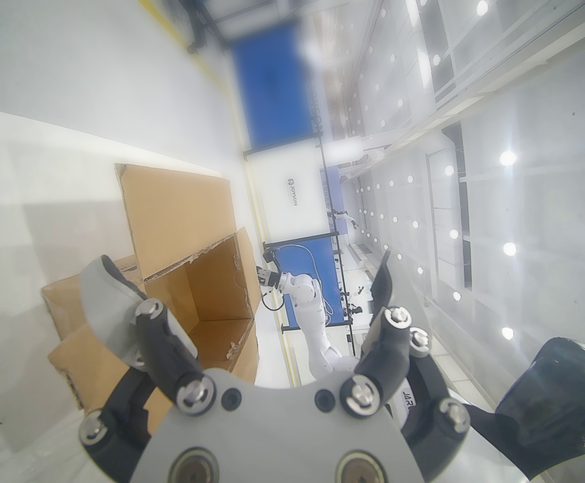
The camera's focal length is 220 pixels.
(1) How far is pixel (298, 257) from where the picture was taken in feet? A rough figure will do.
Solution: approx. 11 ft
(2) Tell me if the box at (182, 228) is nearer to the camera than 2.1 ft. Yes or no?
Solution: yes
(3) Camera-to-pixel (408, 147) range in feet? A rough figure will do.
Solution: approx. 19 ft
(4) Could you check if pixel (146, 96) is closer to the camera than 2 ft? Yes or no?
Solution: no
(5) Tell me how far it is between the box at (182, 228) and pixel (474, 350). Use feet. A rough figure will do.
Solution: approx. 21 ft
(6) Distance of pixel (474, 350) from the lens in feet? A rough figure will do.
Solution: approx. 15 ft
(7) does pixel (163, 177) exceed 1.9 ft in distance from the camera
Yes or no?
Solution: no
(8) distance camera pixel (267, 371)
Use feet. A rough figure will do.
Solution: approx. 10 ft
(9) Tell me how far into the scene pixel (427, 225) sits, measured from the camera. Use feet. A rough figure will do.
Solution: approx. 18 ft
